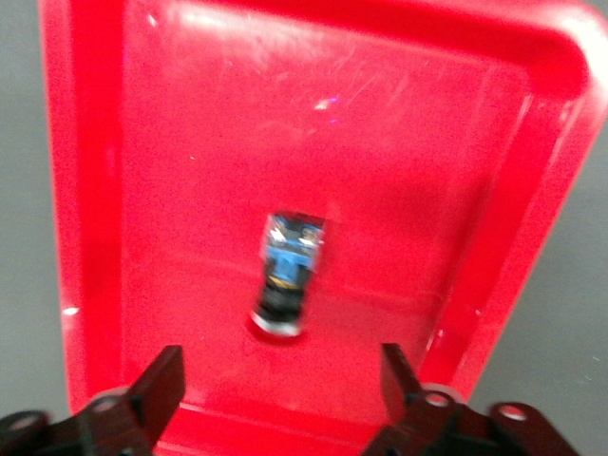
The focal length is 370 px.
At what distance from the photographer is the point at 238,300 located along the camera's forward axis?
9.86 inches

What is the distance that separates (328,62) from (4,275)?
267 mm

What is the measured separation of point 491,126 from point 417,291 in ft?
0.349

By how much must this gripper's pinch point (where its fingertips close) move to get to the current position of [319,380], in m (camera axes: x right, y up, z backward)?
(0.020, -0.046, -0.104)

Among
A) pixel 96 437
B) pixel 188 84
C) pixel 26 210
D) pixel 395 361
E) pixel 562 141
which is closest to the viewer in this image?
pixel 96 437

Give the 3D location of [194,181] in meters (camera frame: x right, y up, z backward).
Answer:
(-0.068, 0.030, -0.223)

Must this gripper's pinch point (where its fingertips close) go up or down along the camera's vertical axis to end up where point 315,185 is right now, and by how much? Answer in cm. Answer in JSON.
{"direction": "up", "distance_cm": 9.0}

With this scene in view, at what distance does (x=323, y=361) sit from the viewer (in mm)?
262

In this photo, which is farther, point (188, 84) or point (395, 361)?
point (188, 84)

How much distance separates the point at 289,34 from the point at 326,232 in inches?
4.38

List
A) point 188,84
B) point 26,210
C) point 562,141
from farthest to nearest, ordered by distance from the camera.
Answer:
point 26,210 → point 188,84 → point 562,141

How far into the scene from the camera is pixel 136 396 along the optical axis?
115 mm

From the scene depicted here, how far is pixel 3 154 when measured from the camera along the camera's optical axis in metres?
0.228

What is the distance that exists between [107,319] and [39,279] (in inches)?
2.28

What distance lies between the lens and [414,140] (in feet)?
0.667

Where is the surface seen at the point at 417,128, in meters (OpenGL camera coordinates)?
(0.061, 0.057, -0.201)

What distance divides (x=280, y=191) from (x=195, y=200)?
5.4 cm

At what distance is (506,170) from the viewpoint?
201mm

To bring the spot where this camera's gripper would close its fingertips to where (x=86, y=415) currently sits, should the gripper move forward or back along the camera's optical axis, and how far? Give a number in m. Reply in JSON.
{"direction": "back", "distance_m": 0.060}

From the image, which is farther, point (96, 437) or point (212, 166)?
point (212, 166)

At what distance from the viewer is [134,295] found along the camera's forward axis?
0.257 metres

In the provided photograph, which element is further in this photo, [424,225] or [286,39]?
[424,225]

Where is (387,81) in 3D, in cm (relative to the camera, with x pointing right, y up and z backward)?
(4.2, 8.0, -19.4)

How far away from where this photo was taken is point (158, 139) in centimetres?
21.6

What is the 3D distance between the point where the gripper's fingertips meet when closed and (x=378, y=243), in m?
0.100

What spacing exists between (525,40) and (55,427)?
23.7 cm

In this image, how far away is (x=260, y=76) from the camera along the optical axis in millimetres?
199
